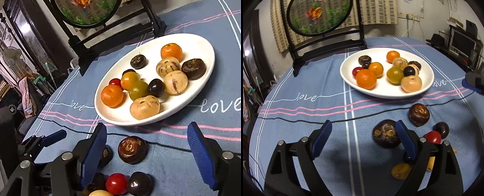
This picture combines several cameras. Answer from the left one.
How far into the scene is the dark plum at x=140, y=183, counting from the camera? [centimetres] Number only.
15.8
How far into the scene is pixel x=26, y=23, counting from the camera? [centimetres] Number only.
136.4
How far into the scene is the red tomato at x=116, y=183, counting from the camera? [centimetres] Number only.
17.3
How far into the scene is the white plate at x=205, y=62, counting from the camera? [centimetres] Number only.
23.3
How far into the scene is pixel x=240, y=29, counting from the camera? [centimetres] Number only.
22.4
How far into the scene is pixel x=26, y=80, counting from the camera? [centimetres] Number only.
182.8
